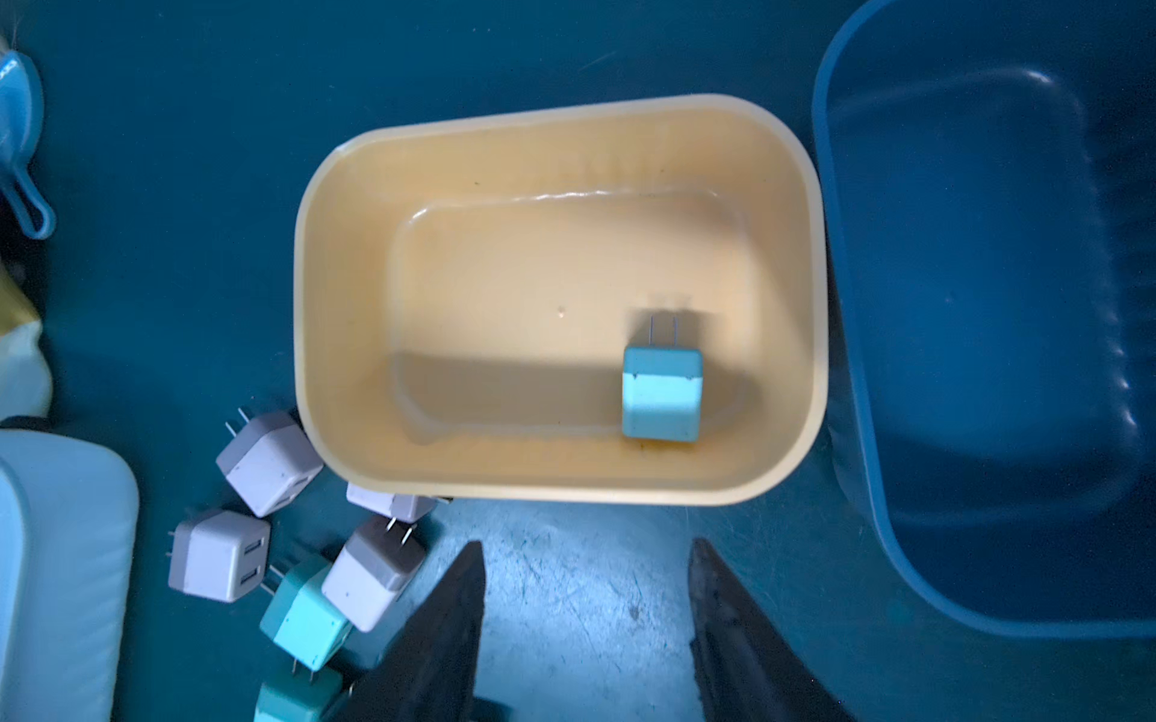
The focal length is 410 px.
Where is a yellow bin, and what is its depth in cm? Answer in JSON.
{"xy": [500, 242], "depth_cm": 24.9}
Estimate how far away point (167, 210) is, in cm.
28.8
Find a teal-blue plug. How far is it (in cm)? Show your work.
Position in the image: (660, 369)
Edge pixels: (623, 376), (702, 381)
Span in the image = √((702 - 623)² + (381 - 376)²) = 79 px
Actual span ≈ 4.0 cm
Depth = focal length · actual span / span in the image = 410 · 4.0 / 79 = 20.8 cm
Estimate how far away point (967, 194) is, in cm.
21.4
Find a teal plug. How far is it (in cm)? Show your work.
Position in the image: (303, 623)
Edge pixels: (282, 575), (332, 656)
Span in the image = √((332 - 282)² + (656 - 575)²) = 95 px
Actual span ≈ 5.4 cm
Depth = focal length · actual span / span in the image = 410 · 5.4 / 95 = 23.3 cm
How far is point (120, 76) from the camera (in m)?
0.296
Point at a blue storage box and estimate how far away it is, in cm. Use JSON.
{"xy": [985, 109], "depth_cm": 21.4}
